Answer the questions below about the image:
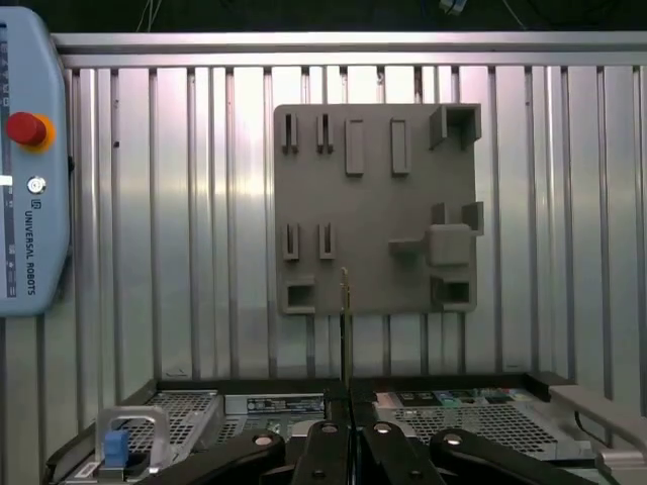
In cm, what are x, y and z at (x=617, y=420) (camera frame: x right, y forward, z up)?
(21.5, 28.8, -12.6)

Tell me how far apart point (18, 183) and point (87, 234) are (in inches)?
2.94

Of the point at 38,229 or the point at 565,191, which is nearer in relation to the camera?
the point at 38,229

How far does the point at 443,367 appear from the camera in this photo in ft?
1.372

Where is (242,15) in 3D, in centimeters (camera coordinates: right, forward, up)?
(-24.9, 124.1, 72.8)

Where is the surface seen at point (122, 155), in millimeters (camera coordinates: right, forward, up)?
(-206, 412, 97)

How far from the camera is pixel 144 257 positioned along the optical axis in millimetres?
413

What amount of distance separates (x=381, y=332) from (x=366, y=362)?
34mm

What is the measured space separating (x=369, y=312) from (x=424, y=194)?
5.28 inches

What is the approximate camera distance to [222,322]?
41.4 cm

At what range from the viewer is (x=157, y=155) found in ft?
1.357

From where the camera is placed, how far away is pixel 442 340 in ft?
1.375

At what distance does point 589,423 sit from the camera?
31.0cm

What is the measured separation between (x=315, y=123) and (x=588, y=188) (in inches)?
11.80

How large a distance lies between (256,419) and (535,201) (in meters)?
0.364

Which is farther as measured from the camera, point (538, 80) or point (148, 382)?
point (538, 80)

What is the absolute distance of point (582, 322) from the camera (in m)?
0.423

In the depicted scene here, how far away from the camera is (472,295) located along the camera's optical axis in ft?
1.354

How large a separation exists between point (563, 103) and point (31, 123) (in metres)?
0.530

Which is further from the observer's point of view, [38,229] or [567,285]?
[567,285]

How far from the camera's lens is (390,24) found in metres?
1.246
